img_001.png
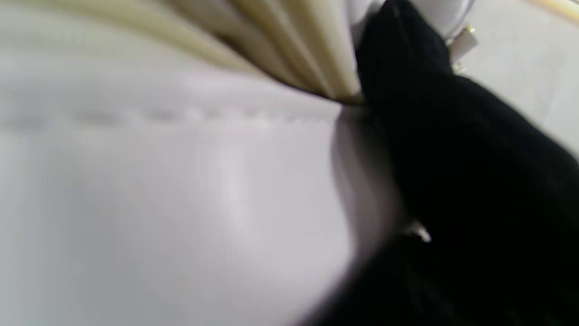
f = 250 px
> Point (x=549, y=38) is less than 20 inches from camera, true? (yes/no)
No.
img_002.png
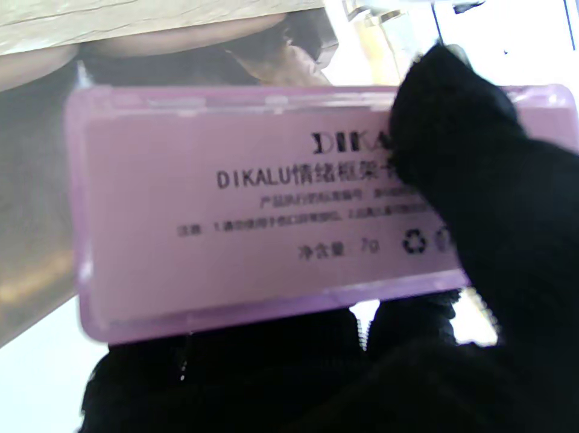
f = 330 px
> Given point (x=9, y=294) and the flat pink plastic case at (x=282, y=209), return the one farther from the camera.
point (x=9, y=294)
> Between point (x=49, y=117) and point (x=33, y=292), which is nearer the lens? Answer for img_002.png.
point (x=33, y=292)
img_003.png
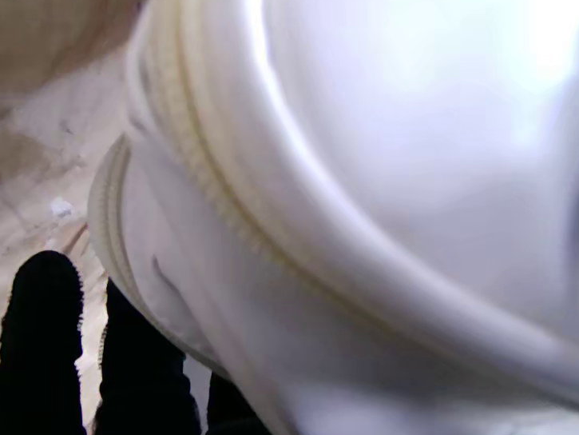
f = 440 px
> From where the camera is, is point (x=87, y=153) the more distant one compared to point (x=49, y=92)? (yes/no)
Yes.
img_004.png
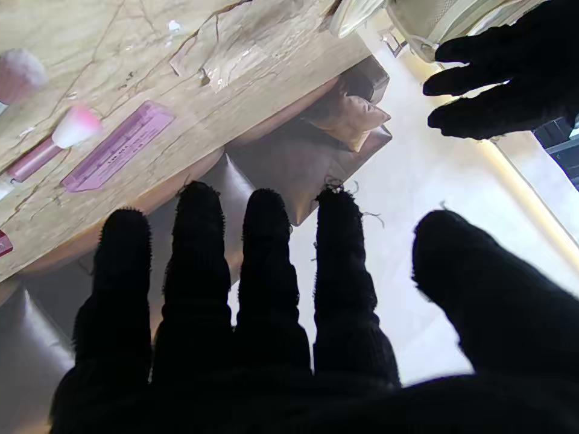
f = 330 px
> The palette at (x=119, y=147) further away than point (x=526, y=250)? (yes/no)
No.
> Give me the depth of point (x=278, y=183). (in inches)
27.1
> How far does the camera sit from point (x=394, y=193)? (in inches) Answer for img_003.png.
2.5
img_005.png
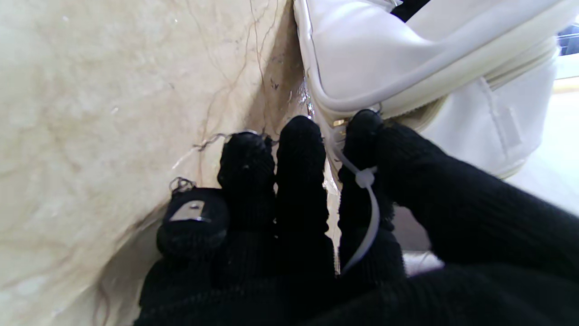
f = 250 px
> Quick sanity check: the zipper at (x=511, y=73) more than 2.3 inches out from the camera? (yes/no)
Yes.
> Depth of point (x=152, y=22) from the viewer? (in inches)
4.0
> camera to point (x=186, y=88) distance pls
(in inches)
4.6
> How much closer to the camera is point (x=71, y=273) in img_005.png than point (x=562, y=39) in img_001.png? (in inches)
22.1
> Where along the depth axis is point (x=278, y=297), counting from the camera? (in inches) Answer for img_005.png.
2.7
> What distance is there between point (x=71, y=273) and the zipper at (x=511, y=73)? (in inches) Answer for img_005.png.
7.9
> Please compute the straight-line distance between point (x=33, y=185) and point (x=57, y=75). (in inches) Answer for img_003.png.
1.3
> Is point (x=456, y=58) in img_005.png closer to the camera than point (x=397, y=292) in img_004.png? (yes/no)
Yes.
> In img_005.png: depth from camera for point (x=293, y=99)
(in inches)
9.4
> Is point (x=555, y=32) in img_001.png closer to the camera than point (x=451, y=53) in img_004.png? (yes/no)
No.
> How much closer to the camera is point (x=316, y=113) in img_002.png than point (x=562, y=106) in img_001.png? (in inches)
17.9
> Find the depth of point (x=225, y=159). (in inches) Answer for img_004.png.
25.7
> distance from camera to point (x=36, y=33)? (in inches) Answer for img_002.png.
10.1
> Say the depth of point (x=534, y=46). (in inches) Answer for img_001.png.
24.0
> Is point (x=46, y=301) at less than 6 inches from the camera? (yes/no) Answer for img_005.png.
Yes.
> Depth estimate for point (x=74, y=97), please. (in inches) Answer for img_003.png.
4.2
